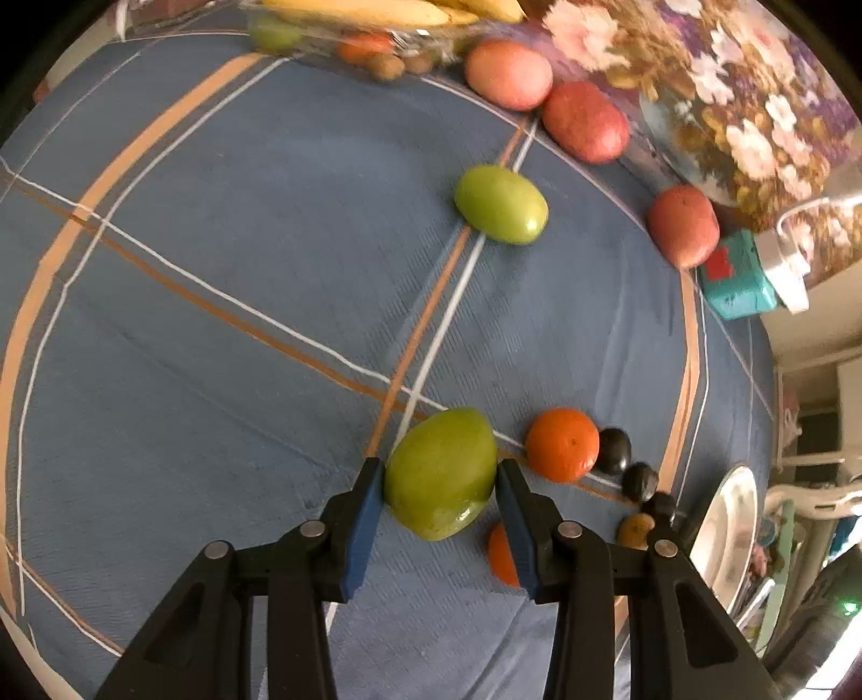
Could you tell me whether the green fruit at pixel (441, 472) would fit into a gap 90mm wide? Yes
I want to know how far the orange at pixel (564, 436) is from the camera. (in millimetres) Approx. 138mm
